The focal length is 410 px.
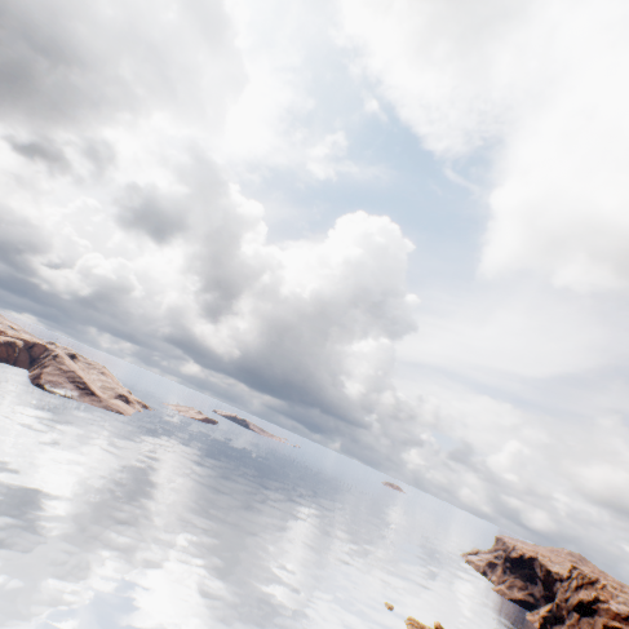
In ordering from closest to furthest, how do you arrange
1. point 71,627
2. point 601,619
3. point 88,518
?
point 71,627, point 88,518, point 601,619

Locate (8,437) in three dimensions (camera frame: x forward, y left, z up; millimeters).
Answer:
(62848, 50483, -20300)

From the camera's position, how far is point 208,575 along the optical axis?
48.0 meters

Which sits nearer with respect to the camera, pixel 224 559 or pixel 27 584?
pixel 27 584

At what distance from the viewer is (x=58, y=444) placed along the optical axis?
70067 millimetres

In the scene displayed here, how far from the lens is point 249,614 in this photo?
4372 centimetres

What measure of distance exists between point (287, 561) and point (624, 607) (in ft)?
206

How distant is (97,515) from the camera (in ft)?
164

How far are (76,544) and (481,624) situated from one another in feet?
238

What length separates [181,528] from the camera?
57.9m

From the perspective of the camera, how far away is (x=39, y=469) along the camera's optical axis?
183 feet

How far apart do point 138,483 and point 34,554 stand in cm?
3370

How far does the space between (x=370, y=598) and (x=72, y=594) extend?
1859 inches

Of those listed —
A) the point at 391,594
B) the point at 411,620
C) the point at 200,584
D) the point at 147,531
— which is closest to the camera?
the point at 200,584

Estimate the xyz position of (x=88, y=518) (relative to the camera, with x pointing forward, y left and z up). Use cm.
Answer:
(4816, 2821, -2539)

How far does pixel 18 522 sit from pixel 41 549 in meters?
5.39

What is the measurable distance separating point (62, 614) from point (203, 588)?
56.4ft

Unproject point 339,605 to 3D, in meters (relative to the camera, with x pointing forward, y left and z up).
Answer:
(56.77, -2.98, -40.28)

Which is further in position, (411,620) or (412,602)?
(412,602)

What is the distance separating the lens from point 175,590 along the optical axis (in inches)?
1630

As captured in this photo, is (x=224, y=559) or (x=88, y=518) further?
(x=224, y=559)

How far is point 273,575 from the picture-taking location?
56626 mm

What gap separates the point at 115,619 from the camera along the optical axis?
33026mm
